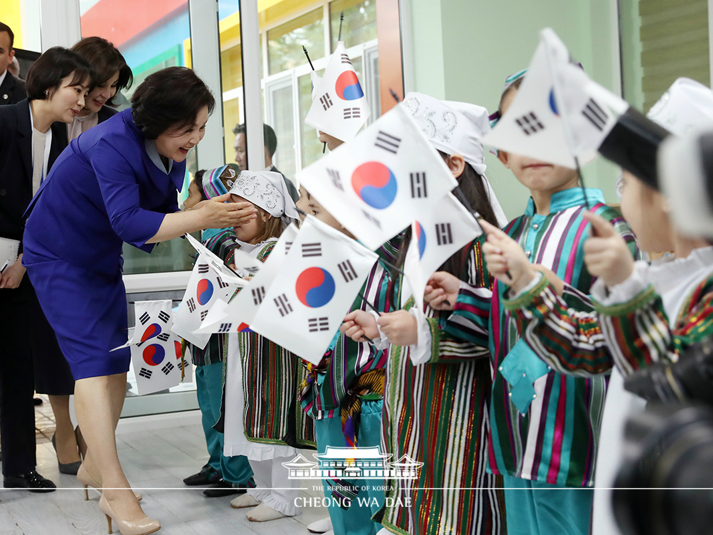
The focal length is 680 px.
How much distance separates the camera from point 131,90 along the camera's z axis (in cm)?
347

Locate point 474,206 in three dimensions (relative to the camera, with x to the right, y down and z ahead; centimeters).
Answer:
(24, -12, 137)

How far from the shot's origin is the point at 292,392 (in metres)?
2.16

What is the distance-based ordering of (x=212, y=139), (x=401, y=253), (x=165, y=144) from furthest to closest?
(x=212, y=139) > (x=165, y=144) > (x=401, y=253)

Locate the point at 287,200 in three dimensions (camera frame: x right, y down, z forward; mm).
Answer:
(-240, -234, 2378)

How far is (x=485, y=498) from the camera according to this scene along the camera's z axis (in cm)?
128

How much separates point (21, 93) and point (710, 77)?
3.43 meters

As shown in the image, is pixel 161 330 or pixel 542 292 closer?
pixel 542 292

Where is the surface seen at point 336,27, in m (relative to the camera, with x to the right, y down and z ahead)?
(-0.14, -1.66, 4.72)

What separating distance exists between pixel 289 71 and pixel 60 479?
313 cm

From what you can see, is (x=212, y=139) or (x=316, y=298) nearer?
(x=316, y=298)

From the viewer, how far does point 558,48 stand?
0.73 m

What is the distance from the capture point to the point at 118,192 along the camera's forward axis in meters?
1.91

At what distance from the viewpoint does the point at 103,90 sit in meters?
2.44

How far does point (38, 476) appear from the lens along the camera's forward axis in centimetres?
254

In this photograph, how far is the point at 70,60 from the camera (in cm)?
224

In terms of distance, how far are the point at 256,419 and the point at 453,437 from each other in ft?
3.36

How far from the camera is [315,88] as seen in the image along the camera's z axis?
6.14 ft

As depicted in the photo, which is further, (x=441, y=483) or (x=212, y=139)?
(x=212, y=139)

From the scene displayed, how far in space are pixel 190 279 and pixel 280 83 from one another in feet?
9.76

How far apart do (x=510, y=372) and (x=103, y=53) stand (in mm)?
1945

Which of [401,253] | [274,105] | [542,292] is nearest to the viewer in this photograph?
[542,292]

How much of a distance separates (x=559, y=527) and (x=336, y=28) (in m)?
4.18
